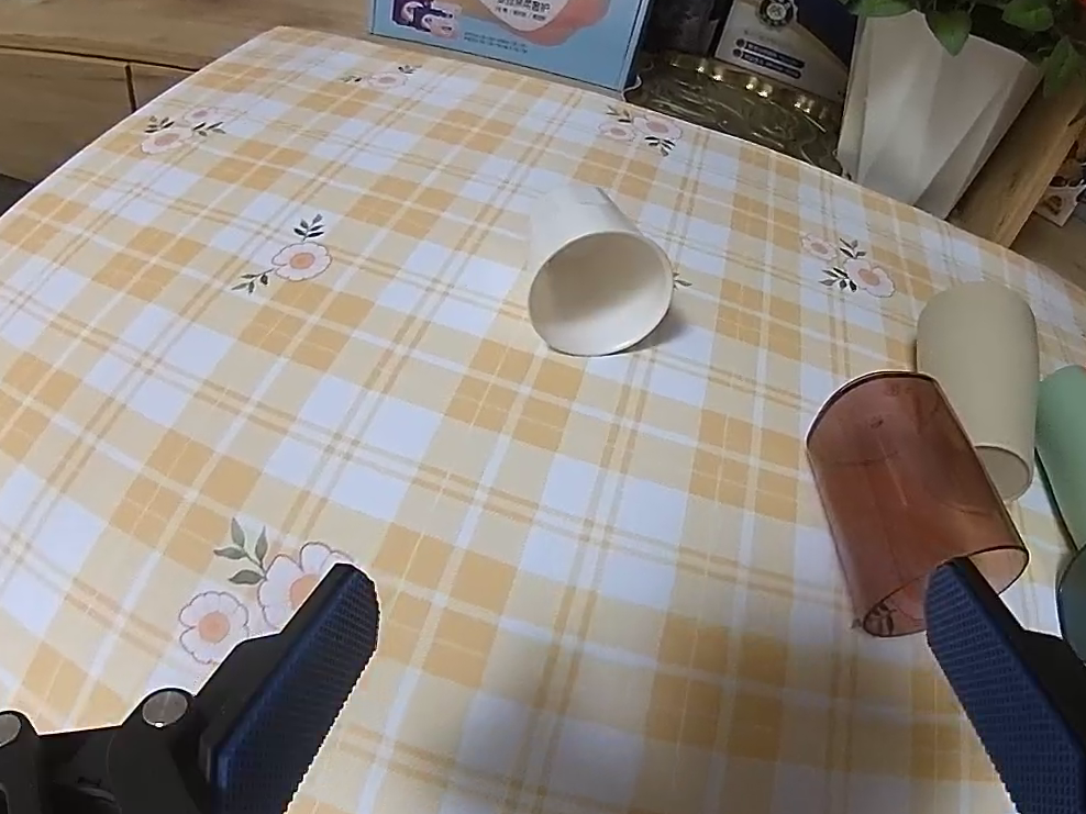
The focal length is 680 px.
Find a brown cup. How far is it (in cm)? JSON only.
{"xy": [910, 501], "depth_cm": 22.7}
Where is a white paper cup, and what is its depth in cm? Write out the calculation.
Location: (598, 278)
Opposite edges: (527, 269), (672, 269)
Size in the image = 672 - 527 = 145 px
Real size ~ 6.4 cm
Distance = focal length * real size / size in the image = 680 * 6.4 / 145 = 30.0 cm
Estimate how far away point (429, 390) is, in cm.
27.5
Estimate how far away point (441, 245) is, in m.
0.340
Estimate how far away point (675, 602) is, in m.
0.239
